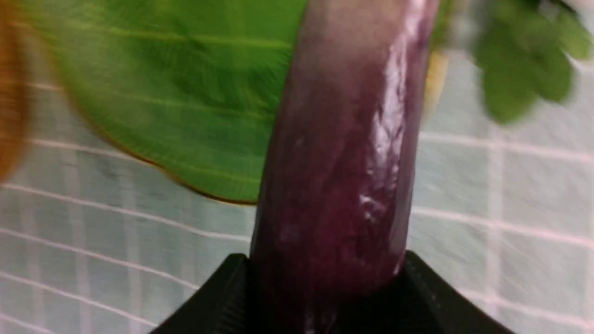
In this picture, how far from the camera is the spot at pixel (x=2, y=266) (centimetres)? Around 32.4 centimetres.
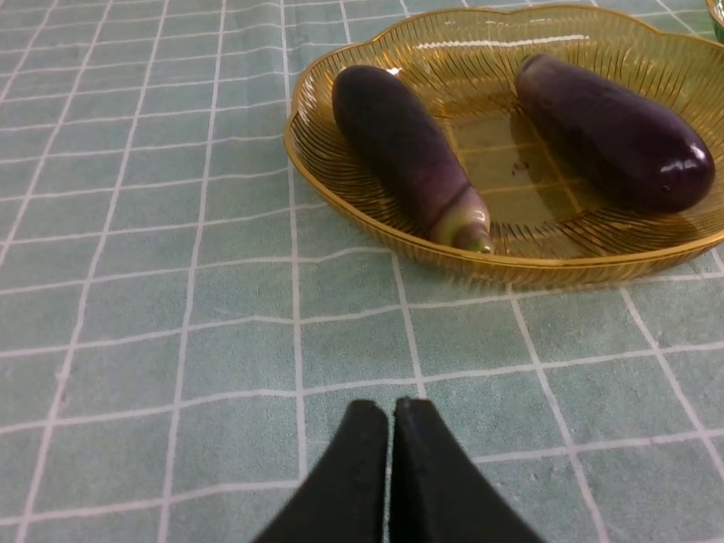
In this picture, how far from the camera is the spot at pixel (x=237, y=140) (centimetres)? Around 42.3 centimetres.
